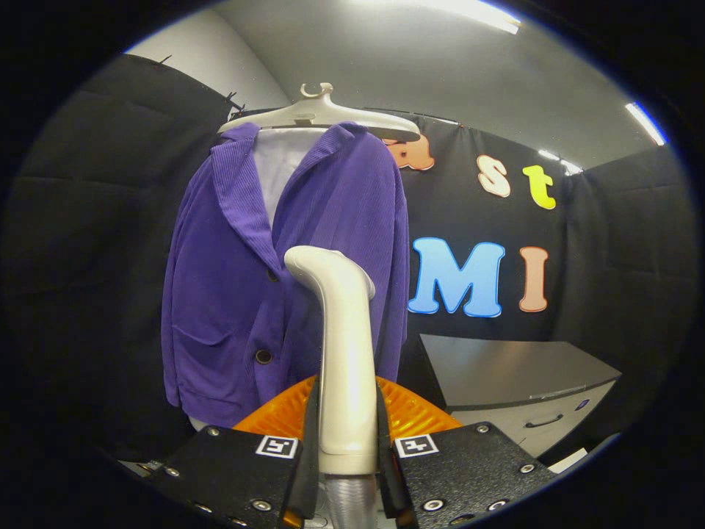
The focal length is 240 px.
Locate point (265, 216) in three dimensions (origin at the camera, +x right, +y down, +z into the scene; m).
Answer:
(-0.116, -0.075, 0.303)

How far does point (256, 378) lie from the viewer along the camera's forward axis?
0.846 feet

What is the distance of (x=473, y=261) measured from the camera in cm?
79.2

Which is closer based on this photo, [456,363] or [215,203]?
[215,203]

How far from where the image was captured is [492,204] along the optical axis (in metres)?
0.826

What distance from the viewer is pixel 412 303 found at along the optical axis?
78.0 centimetres

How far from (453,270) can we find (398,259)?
552 millimetres

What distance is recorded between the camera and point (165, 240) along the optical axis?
27.50 inches

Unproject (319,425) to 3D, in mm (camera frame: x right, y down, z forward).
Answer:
(-14, 79, 81)

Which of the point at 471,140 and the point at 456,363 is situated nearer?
the point at 456,363

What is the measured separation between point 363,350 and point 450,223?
814 mm

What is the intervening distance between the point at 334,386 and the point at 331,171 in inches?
11.49

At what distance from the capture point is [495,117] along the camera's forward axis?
208.0 centimetres

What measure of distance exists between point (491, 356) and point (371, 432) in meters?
0.452

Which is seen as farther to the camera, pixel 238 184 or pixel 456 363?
pixel 456 363

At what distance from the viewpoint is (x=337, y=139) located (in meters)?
0.295

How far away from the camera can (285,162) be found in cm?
32.1

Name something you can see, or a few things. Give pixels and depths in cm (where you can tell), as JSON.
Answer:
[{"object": "garment steamer", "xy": [344, 346], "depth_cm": 11.8}, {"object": "purple corduroy jacket", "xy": [250, 294], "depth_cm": 29.1}, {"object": "white inner shirt", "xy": [280, 169], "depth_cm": 32.1}, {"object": "pale hanger", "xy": [319, 114]}, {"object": "grey cabinet", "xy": [515, 375], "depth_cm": 32.2}]
